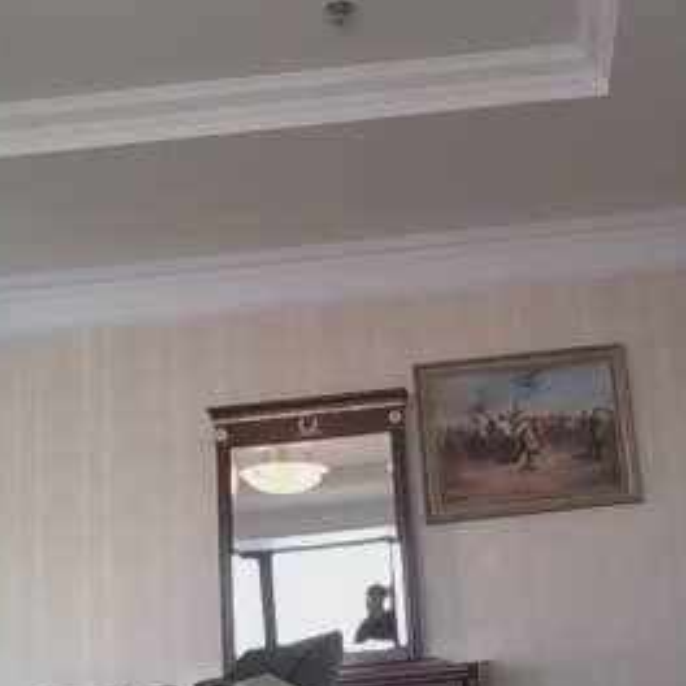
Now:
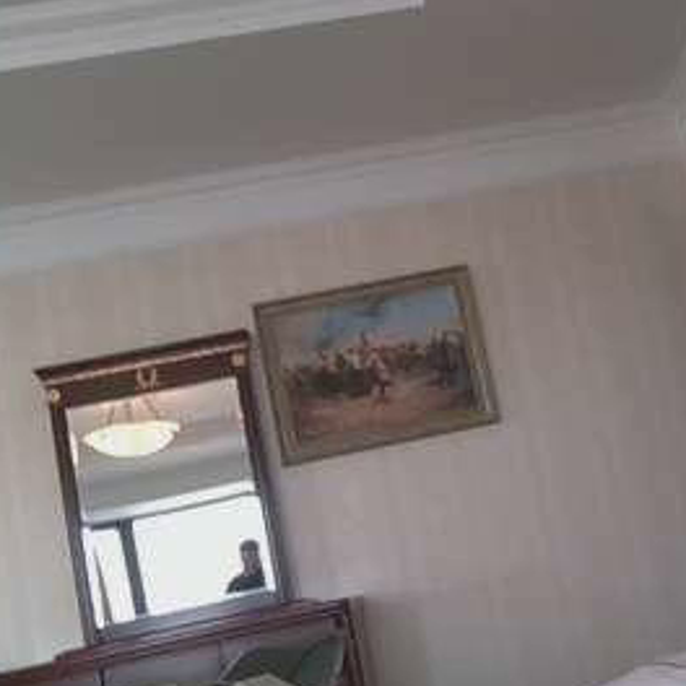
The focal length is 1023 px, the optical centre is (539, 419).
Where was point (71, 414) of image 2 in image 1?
[235, 452]
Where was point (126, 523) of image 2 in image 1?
[266, 555]
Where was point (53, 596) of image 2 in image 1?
[200, 623]
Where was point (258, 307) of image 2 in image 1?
[419, 368]
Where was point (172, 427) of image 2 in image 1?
[322, 470]
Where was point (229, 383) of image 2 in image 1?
[384, 438]
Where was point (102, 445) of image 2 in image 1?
[256, 481]
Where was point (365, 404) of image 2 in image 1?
[511, 470]
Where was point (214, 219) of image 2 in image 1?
[386, 280]
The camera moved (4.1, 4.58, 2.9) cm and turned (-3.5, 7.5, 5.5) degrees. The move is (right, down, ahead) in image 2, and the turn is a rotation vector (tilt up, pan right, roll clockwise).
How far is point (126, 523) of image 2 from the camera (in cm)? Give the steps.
Match in image 1: (266, 555)
Lens distortion: small
Corrected for the turn = (266, 555) rotated by (3.5, -7.5, -5.5) degrees = (131, 529)
Shift in y = 529 - 523 = 6 px, too small to triangulate
Estimated depth ~ 337.5 cm
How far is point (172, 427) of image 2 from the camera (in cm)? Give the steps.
Match in image 1: (322, 470)
Lens distortion: small
Corrected for the turn = (322, 470) rotated by (3.5, -7.5, -5.5) degrees = (181, 436)
Shift in x = 181 - 172 = 9 px, too small to triangulate
Estimated depth ~ 343.6 cm
